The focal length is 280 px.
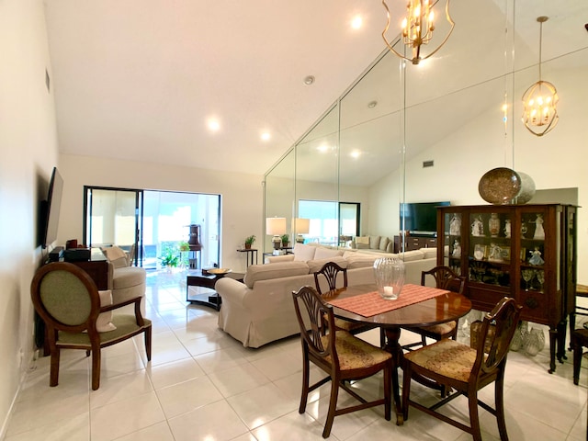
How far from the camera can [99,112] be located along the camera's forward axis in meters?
4.48

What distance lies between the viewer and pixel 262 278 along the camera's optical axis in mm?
2965

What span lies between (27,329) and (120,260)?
8.49 ft

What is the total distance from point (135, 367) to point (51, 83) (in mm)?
3786

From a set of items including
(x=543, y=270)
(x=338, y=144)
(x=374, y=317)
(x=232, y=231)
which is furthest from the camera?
(x=232, y=231)

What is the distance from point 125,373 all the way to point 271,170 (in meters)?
5.69

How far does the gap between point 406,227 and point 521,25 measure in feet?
11.7

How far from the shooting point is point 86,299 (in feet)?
7.25

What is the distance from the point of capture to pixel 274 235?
24.0 ft

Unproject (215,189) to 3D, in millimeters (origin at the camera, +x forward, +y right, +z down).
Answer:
(6973, -1923, -754)

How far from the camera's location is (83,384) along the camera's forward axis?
2314mm

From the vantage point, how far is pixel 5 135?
73.0 inches

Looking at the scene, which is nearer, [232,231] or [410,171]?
[410,171]

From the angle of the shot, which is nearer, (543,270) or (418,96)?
(543,270)

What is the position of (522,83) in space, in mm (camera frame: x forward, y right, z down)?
(3875, 3107, -1869)

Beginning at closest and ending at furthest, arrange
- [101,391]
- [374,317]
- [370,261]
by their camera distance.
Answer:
[374,317]
[101,391]
[370,261]

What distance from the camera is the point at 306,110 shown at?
5352mm

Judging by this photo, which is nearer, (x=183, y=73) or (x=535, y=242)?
(x=535, y=242)

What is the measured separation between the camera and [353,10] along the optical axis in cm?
354

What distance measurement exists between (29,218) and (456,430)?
3.82 meters

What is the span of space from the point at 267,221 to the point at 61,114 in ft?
13.3

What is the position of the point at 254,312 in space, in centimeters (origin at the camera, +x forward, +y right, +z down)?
(290, -41, 94)

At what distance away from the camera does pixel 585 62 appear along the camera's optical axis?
362 centimetres
